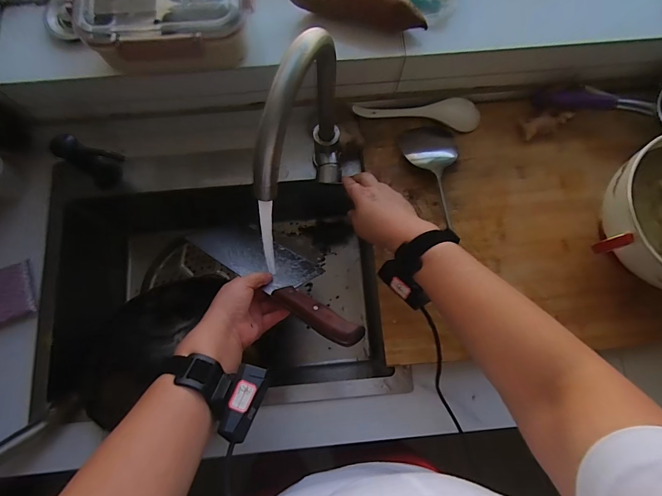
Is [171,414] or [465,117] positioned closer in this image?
[171,414]

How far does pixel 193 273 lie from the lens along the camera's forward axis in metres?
0.767

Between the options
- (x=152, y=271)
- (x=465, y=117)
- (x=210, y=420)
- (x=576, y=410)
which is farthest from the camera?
(x=152, y=271)

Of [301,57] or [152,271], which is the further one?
[152,271]

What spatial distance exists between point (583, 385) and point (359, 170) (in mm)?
462

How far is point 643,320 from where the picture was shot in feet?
1.826

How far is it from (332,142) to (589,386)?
0.437 meters

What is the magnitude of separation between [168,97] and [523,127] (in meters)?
0.606

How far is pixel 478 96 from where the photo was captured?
613mm

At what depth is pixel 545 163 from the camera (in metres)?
0.608

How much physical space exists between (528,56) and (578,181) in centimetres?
24.4

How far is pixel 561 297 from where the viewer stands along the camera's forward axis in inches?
22.21

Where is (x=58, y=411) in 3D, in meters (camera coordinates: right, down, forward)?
(-0.399, 0.239, 0.528)

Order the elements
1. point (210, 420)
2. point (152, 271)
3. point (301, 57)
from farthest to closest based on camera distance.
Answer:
point (152, 271) → point (210, 420) → point (301, 57)

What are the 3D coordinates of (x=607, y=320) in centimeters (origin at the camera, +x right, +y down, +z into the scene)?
(42.6, 11.2, 55.7)

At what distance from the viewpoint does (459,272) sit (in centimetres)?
37.0

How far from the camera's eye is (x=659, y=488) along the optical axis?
0.189 metres

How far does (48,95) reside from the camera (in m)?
0.538

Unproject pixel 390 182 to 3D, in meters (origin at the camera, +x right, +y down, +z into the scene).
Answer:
(0.100, -0.110, 0.603)

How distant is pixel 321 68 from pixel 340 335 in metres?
0.306

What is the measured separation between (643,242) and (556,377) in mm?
288

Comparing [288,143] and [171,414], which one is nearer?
[171,414]

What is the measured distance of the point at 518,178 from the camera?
60.3 cm
